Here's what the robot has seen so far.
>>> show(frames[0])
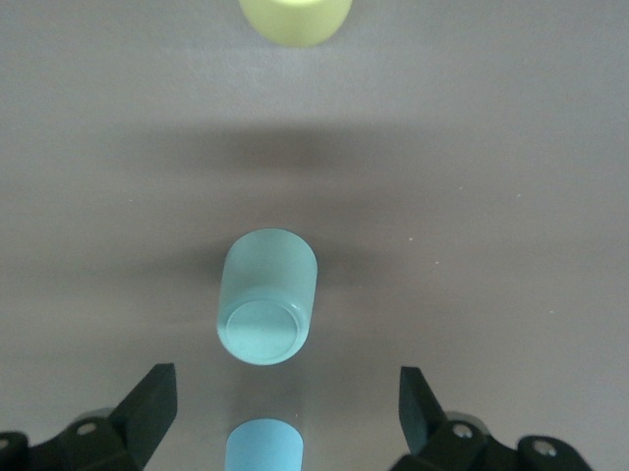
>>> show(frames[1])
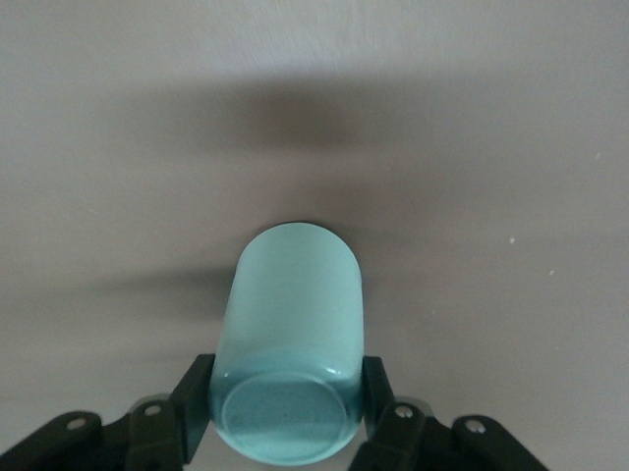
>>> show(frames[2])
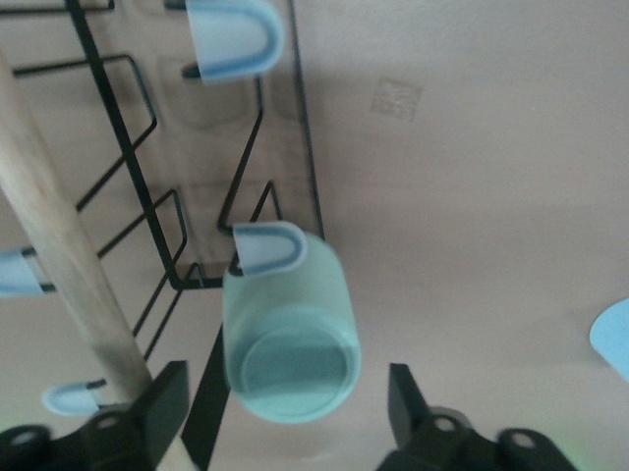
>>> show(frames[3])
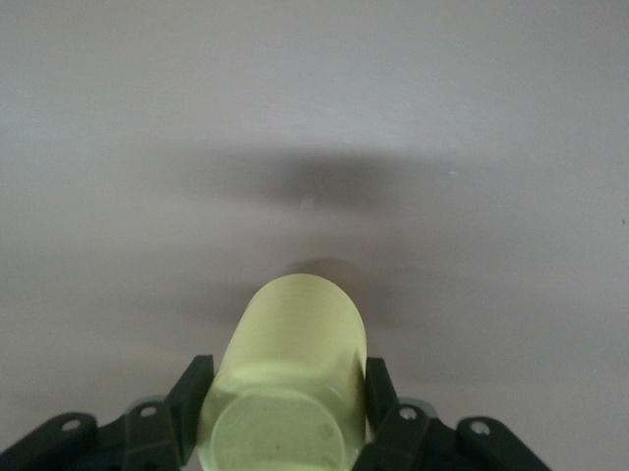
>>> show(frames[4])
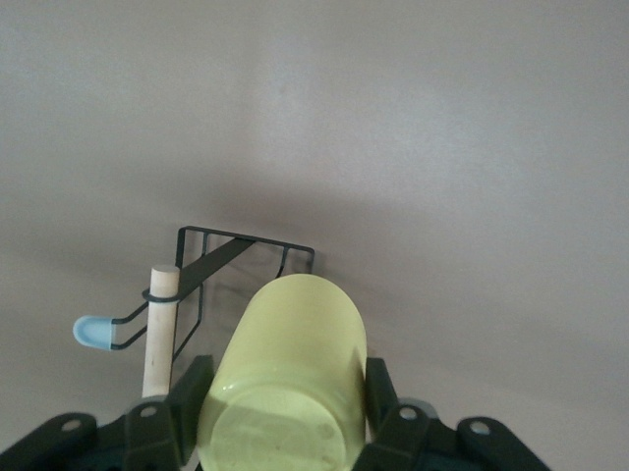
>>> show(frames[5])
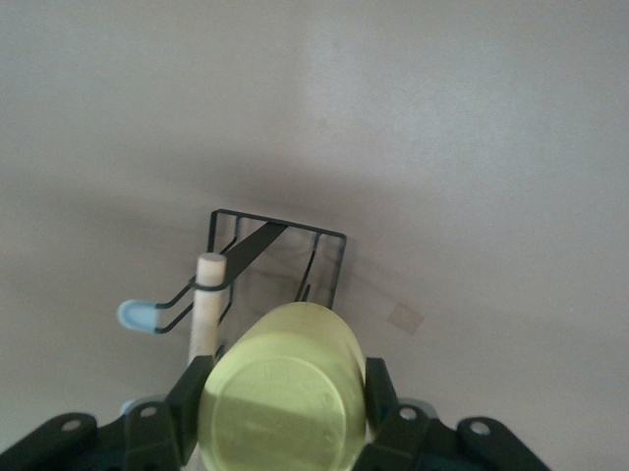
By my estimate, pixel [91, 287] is sixteen inches from the camera.
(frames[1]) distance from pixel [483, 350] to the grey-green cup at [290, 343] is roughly six inches
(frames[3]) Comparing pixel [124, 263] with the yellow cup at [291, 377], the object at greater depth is pixel [124, 263].
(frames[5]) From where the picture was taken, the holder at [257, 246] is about eleven inches away.
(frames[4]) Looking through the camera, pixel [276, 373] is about five inches away.
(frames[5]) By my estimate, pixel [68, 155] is fifteen inches from the camera.
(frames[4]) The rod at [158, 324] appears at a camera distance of nine inches.
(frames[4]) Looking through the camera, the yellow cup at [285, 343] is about five inches away.
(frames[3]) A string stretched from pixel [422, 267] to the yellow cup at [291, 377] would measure six inches.
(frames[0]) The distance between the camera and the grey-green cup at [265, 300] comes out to nine inches.
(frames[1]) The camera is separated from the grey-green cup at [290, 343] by five inches.
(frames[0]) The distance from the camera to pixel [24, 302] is twelve inches.
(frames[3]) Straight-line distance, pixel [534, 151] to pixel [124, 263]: eleven inches.
